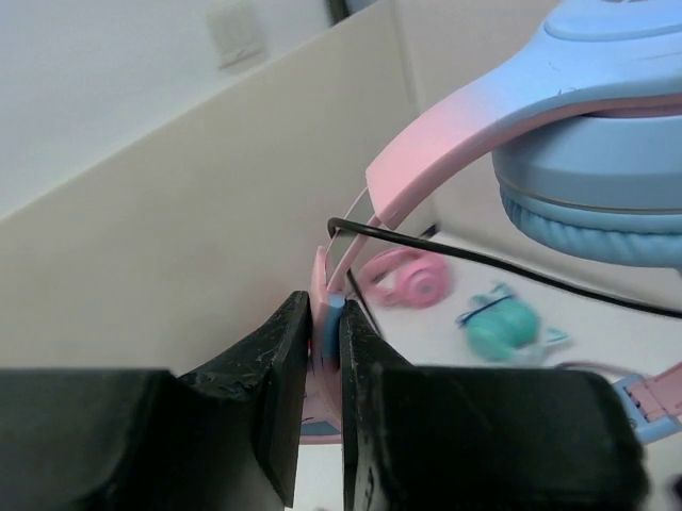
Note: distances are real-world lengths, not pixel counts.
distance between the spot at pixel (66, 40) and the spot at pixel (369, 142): 53.6 cm
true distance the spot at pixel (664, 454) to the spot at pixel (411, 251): 53.1 cm
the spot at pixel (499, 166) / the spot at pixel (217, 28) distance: 71.1 cm
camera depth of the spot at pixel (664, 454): 57.2 cm
